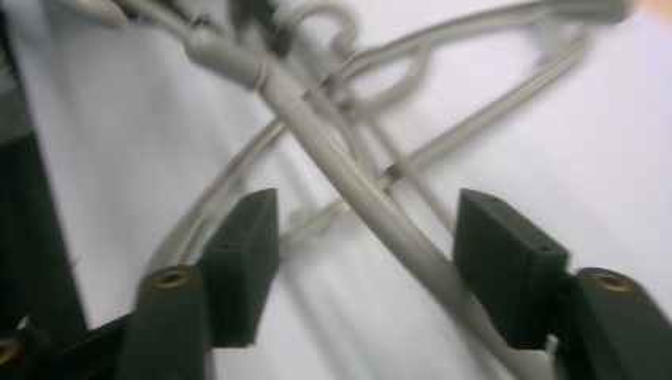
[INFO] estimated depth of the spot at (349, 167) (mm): 111
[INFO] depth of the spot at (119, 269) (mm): 209
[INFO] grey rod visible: yes
